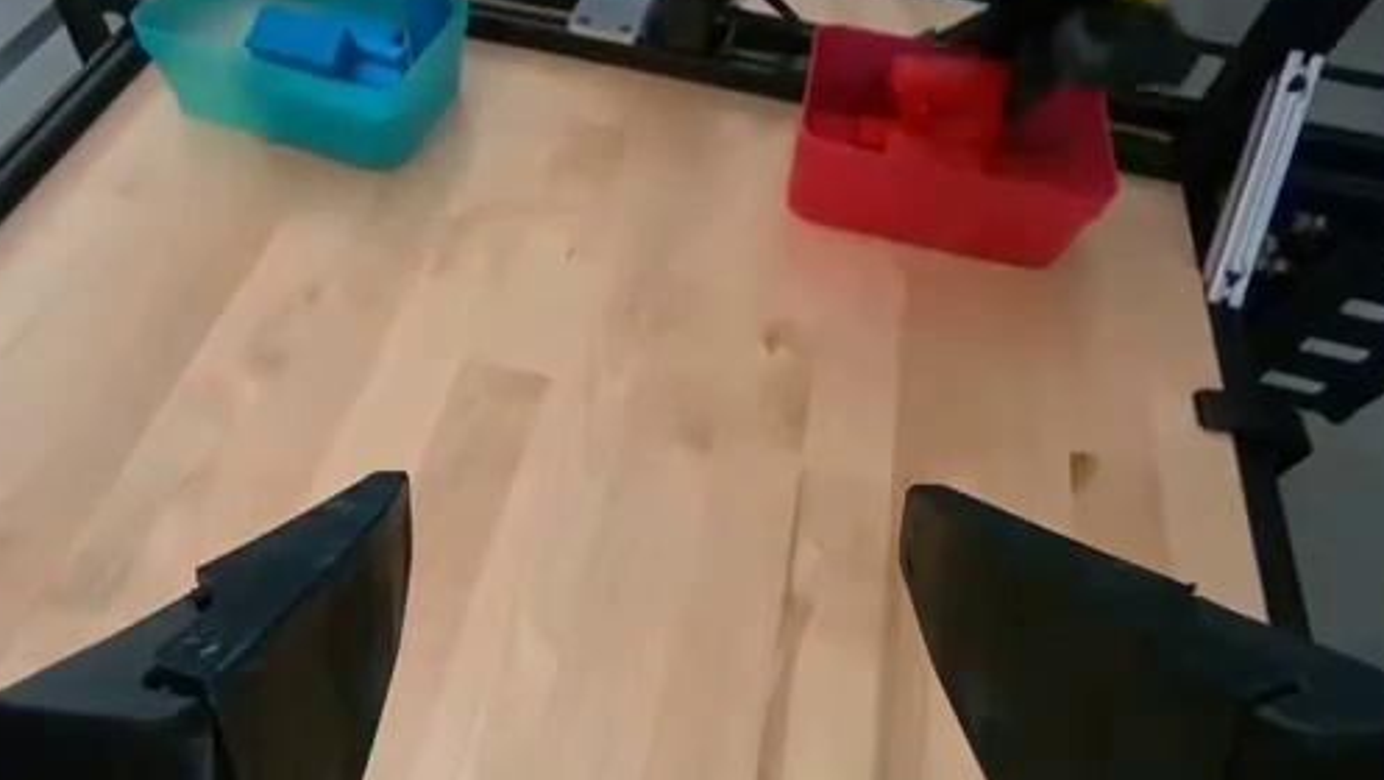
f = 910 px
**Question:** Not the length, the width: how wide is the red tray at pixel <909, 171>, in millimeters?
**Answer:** My estimate is 130 mm.

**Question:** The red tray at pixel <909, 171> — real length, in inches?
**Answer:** around 7.8 in

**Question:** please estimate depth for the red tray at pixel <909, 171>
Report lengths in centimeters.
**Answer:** Estimated at 53.3 cm.

